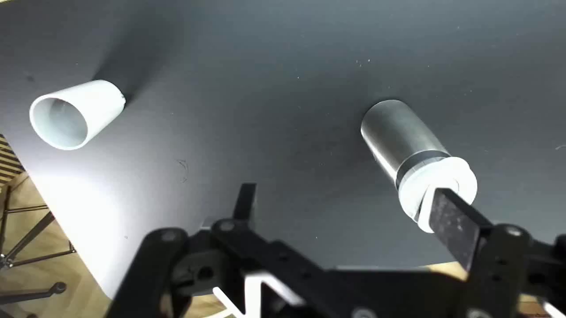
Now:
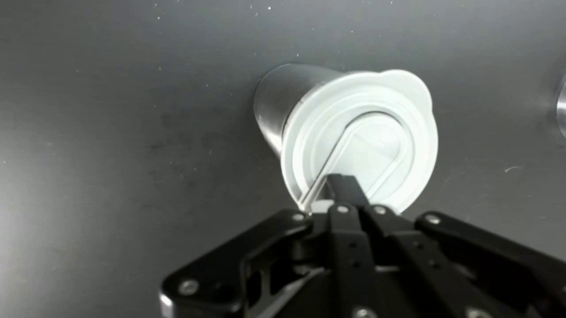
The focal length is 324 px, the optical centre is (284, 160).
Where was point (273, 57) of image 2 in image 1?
[373, 93]
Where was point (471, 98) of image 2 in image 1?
[526, 102]
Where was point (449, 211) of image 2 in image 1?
[507, 182]
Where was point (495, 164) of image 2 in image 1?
[547, 147]
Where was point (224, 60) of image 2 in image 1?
[340, 99]
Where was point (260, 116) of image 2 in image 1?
[368, 136]
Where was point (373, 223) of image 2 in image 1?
on the gripper
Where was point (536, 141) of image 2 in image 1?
out of view
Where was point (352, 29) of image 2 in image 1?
[429, 67]
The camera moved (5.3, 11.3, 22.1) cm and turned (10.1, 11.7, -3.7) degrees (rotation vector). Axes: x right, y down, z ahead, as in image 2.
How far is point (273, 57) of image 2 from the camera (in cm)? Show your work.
In image 1: (373, 93)
Lens distortion: small
With the camera's turn undone = (373, 93) rotated by (-10.1, -11.7, 3.7) degrees = (306, 156)
Shift in y = 156 - 57 = 99 px
Pixels from centre = 156 - 160 = -4 px
Depth = (focal length · move down - pixels from centre · move ahead) / shift = (324 · 11.3 - (-4) · 22.1) / 99 = (3661.2 - (-88.4)) / 99 = 3749.6 / 99 = 37.9 cm
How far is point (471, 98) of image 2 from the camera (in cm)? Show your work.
In image 1: (526, 102)
Lens distortion: small
With the camera's turn undone = (526, 102) rotated by (-10.1, -11.7, 3.7) degrees = (435, 175)
Shift in y = 175 - 98 = 77 px
Pixels from centre = 175 - 160 = 15 px
Depth = (focal length · move down - pixels from centre · move ahead) / shift = (324 · 11.3 - 15 · 22.1) / 77 = (3661.2 - 331.5) / 77 = 3329.7 / 77 = 43.2 cm
